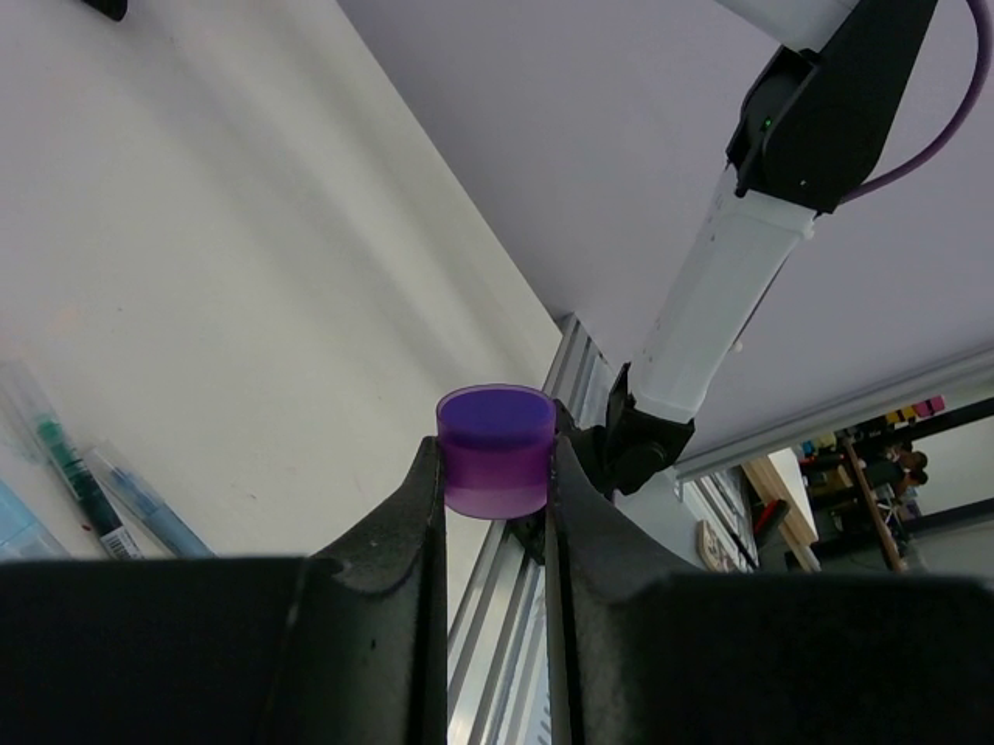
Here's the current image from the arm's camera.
How wide does the purple cap measure? Roughly is fine.
Answer:
24 mm.
Find which of the purple cap and the blue pen @ column 104, row 461 lies farther from the camera.
Answer:
The blue pen.
